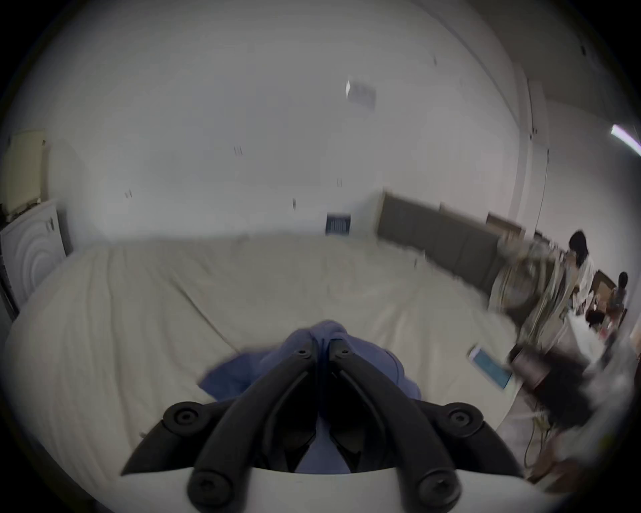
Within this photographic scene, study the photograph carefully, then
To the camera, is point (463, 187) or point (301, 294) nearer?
point (301, 294)

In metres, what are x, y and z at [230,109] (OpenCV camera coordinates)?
(-0.452, -0.743, 0.699)

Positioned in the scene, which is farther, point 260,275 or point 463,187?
point 463,187

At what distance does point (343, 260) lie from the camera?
79.0 centimetres

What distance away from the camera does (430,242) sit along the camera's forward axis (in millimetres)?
843

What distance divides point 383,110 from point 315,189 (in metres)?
0.741

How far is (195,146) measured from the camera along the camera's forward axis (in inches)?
28.03

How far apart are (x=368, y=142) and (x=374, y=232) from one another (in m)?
0.606

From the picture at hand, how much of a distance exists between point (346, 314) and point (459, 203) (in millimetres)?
2098

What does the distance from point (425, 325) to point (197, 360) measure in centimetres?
57.2

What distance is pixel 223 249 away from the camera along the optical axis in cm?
72.0

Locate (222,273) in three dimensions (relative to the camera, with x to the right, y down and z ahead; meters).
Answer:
(-0.322, 0.053, 0.570)

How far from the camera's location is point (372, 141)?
1.068 metres

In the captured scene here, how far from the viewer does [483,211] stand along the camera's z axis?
6.717 ft

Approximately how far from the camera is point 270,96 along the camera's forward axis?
29.11 inches

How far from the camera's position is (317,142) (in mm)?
956

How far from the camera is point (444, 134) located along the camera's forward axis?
125.0 cm

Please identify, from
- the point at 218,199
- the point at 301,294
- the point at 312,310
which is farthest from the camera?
the point at 218,199

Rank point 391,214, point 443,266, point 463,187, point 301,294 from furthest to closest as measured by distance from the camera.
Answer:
1. point 463,187
2. point 391,214
3. point 443,266
4. point 301,294

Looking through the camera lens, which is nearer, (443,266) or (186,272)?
(186,272)

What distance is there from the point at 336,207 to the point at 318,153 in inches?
14.23

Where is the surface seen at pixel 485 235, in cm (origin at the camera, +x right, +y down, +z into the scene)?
(66.5, -8.6, 57.6)

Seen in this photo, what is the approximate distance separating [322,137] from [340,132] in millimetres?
123
